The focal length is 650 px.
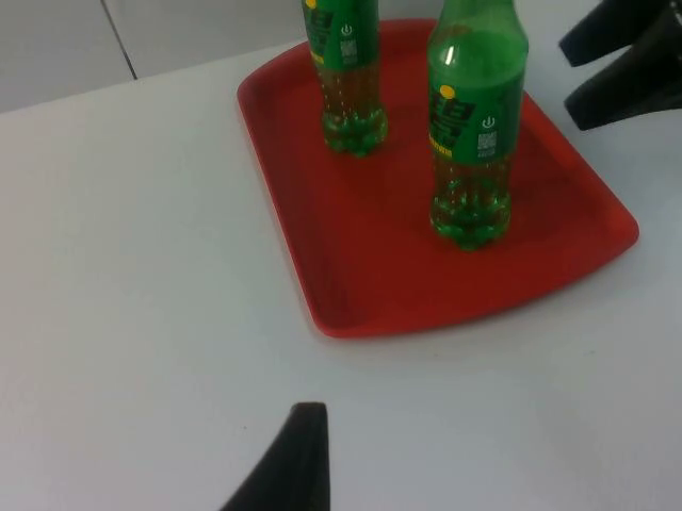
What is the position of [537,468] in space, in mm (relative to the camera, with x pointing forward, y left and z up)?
(402, -117, -123)

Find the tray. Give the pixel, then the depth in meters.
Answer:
(352, 245), 0.529 meters

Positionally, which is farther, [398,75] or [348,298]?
[398,75]

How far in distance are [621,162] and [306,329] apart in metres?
0.307

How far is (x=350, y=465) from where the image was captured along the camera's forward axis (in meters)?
0.415

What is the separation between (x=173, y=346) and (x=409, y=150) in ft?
0.892

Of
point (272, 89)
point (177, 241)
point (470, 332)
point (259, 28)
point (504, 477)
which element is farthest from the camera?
point (259, 28)

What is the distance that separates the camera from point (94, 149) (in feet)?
2.127

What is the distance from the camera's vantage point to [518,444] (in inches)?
16.26

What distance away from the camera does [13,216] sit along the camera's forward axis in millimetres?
597

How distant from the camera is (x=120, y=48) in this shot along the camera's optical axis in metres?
0.686

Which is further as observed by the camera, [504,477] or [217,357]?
[217,357]

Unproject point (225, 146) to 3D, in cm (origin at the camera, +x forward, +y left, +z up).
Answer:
(63.0, 11.5, 11.7)

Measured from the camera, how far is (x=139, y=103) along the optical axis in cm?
68.9

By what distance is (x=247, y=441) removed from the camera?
432 millimetres

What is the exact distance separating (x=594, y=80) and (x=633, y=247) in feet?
0.584

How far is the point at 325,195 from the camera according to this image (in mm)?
569

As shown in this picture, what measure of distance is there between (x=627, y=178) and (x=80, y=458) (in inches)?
18.52
